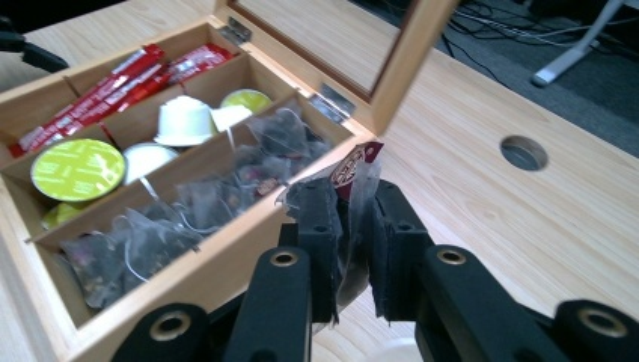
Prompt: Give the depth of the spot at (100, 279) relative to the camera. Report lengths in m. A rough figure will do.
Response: 0.19 meters

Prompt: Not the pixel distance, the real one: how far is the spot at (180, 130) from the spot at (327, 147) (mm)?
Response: 118 millimeters

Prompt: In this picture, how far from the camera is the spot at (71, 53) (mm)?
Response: 407 millimeters

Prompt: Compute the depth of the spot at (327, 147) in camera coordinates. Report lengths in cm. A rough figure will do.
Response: 27 centimeters

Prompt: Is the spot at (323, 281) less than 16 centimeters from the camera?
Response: Yes

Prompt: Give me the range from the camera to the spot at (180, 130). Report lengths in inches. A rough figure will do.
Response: 10 inches

